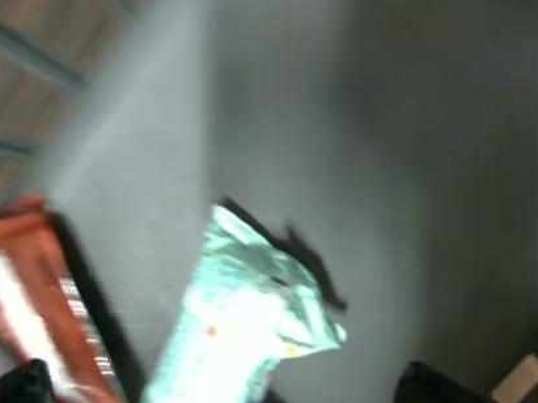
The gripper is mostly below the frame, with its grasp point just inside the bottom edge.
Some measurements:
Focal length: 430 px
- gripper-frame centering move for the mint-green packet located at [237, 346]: 0.8 centimetres to the right, 4.0 centimetres down
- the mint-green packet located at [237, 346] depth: 16.6 centimetres
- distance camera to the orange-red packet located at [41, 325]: 18.3 centimetres
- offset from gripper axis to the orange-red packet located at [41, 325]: 7.6 centimetres to the left, 4.3 centimetres down
